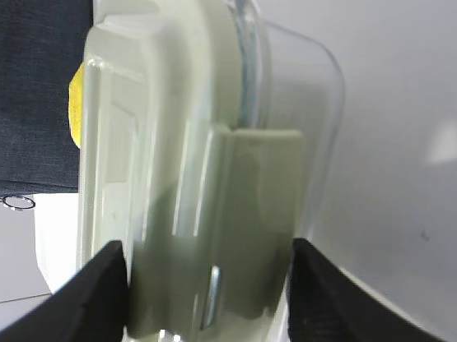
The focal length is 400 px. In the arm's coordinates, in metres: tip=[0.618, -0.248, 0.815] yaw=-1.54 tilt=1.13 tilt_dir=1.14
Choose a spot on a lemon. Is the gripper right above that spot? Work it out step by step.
Lemon: pixel (74, 103)
Spot straight below the gripper: (301, 255)
Offset right in the picture ≈ -0.160 m
Offset up in the picture ≈ 0.075 m
Picture right, in the arm's axes = (cos(yaw), sin(yaw)) = (cos(-1.54), sin(-1.54)) = (0.031, -1.000)
Picture up, in the arm's axes = (-sin(yaw), cos(yaw)) = (1.000, 0.031)
Move = offset right × picture right + offset up × picture up = -0.160 × (0.031, -1.000) + 0.075 × (1.000, 0.031) = (0.070, 0.162) m
New position = tip + move = (0.618, -0.248) + (0.070, 0.162) = (0.688, -0.086) m
Length of the move = √(0.070² + 0.162²) = 0.176 m
Lined up (within 0.02 m)? 0.176 ≥ 0.02, so no
